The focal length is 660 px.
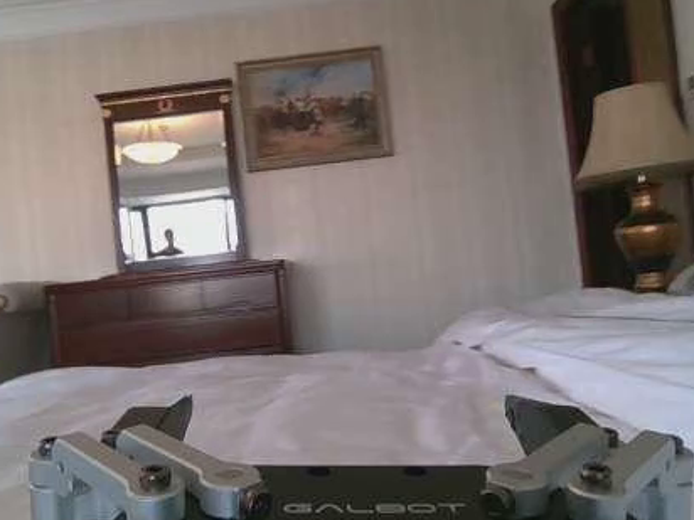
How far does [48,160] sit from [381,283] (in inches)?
75.23

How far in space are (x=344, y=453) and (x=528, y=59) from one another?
330.0 centimetres

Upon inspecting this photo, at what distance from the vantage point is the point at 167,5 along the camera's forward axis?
3.524 metres

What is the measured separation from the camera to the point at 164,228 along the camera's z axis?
3.476 metres

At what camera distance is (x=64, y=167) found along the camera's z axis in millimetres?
3483

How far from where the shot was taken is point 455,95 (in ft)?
11.695

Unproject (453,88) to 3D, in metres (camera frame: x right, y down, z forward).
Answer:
(0.573, -0.924, 3.566)

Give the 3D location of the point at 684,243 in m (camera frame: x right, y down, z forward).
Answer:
(1.250, -0.063, 2.488)

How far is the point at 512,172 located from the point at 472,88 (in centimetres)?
50.2

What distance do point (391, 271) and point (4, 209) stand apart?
6.917 feet

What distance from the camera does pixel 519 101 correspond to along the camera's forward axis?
3571 millimetres

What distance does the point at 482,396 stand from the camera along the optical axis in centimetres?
90.2

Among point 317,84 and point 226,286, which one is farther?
point 317,84

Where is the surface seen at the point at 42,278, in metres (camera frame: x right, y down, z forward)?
(-1.629, 0.099, 3.467)

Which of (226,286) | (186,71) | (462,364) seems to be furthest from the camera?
(186,71)

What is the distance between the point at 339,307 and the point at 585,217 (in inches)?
53.10

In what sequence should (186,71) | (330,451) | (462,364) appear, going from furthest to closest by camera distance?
(186,71), (462,364), (330,451)

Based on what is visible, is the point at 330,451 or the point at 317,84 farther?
the point at 317,84

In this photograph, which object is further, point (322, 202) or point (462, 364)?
point (322, 202)

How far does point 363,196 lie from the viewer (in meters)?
3.543

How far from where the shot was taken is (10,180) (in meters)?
3.470

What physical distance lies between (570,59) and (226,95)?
1800 millimetres

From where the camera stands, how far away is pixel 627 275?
3.392 m
